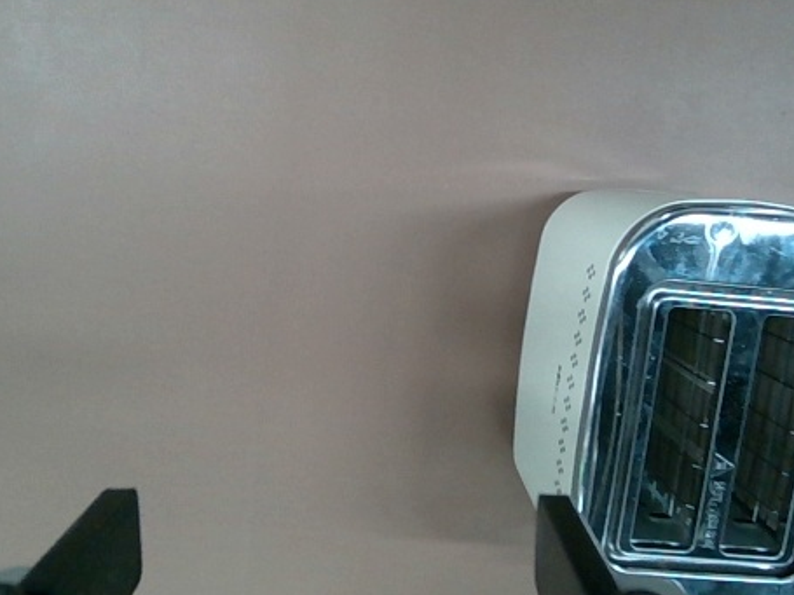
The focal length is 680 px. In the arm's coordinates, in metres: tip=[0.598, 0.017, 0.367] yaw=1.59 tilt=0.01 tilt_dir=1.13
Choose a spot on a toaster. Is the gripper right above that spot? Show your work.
Toaster: at (707, 407)
Spot straight below the gripper: (363, 282)
Offset right in the picture: about 0.188 m
Offset up in the picture: about -0.046 m
Picture right, in the arm's axes = (cos(yaw), sin(yaw)) = (cos(1.59), sin(1.59)) = (-0.019, 1.000)
Picture up, in the arm's axes = (-sin(yaw), cos(yaw)) = (-1.000, -0.019)
Move = offset right * picture right + offset up * picture up = 0.188 * (-0.019, 1.000) + (-0.046) * (-1.000, -0.019) = (0.042, 0.189) m
New position = tip + move = (0.598, 0.017) + (0.042, 0.189) = (0.640, 0.206) m
Length of the move = sqrt(0.042^2 + 0.189^2) = 0.194 m
Lined up (within 0.02 m)? 0.194 >= 0.02, so no
